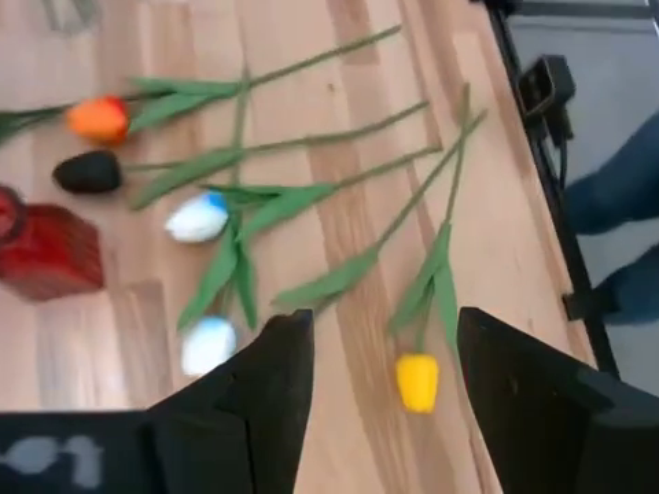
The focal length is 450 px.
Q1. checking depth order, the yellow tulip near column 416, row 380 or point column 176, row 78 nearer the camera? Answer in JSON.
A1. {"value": "yellow tulip near column 416, row 380"}

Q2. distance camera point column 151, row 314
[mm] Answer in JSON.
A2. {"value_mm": 340}

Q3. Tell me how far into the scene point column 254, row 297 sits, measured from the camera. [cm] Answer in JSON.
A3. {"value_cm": 35.8}

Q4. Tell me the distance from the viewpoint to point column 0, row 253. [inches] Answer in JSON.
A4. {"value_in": 10.1}

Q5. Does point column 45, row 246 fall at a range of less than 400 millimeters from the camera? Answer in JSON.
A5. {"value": true}

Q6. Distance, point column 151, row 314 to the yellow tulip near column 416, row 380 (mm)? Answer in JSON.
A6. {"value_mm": 206}

